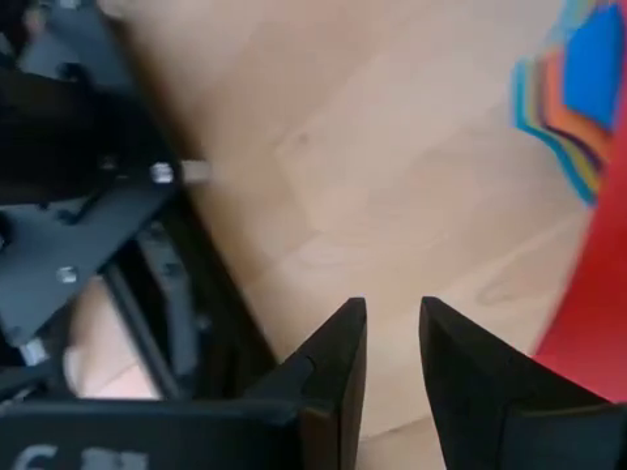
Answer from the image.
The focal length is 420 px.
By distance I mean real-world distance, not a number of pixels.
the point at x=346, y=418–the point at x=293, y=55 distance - 18 centimetres
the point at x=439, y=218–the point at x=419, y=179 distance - 2 centimetres
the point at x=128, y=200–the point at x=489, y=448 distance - 22 centimetres
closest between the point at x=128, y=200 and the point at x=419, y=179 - The point at x=419, y=179
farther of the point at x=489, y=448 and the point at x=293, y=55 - The point at x=293, y=55
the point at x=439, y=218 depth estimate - 17 centimetres
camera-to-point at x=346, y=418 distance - 6 centimetres
